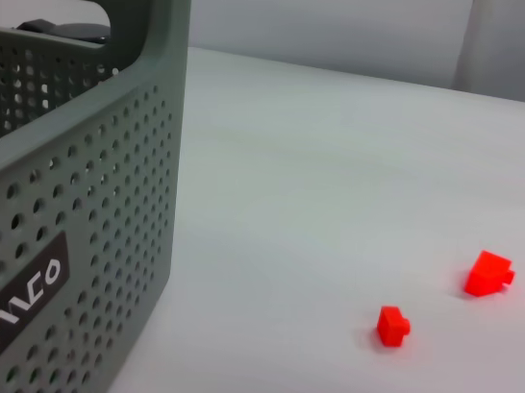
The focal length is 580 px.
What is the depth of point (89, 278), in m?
0.223
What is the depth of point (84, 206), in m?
0.206
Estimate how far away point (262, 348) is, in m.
0.315
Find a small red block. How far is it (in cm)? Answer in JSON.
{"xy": [393, 326], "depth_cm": 31.6}
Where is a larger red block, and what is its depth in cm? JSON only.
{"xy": [488, 275], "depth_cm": 36.4}
